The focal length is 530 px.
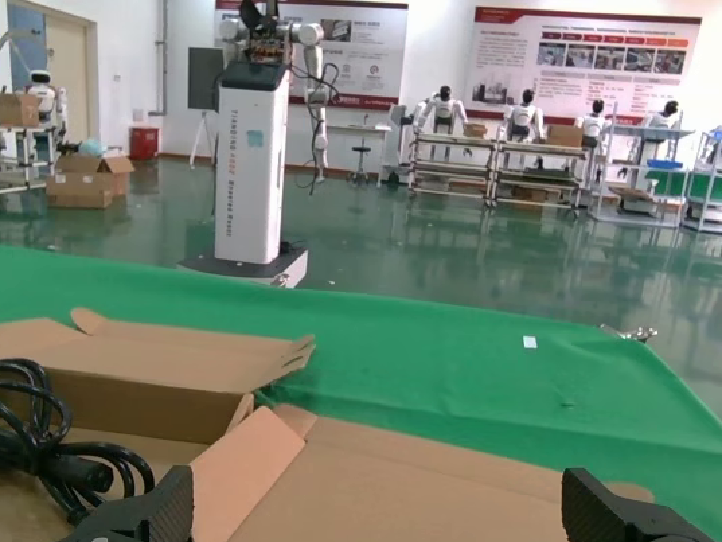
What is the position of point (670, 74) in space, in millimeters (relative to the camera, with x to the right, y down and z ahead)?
(3519, -2238, 6059)

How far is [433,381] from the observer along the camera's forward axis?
588mm

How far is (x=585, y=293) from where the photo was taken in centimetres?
346.5

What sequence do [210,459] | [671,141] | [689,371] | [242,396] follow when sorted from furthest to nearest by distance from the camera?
1. [671,141]
2. [689,371]
3. [242,396]
4. [210,459]

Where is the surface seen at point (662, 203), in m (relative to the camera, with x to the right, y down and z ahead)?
(3.239, -0.725, 5.763)

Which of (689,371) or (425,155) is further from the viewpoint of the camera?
(425,155)

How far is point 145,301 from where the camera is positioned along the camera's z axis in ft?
2.45

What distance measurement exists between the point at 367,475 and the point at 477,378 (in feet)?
0.75

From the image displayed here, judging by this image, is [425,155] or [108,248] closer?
[108,248]

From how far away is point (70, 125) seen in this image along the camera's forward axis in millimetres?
5812

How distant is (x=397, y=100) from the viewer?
21.469ft

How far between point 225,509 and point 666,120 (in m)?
6.81

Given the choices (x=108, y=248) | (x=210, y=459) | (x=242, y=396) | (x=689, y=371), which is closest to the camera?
(x=210, y=459)

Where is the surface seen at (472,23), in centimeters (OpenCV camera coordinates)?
(132.6, -294.6, 624.8)

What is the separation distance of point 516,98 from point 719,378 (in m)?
4.66

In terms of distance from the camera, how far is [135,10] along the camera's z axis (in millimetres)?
6334

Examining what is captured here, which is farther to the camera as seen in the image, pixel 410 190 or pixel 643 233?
pixel 410 190

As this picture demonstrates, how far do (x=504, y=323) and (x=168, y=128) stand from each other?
719.3cm

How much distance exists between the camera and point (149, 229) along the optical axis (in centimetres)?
412.1

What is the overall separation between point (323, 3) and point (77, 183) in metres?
3.65

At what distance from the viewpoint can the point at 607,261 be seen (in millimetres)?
4210

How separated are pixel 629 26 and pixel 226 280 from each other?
6724mm

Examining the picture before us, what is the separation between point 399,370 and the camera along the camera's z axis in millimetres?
606
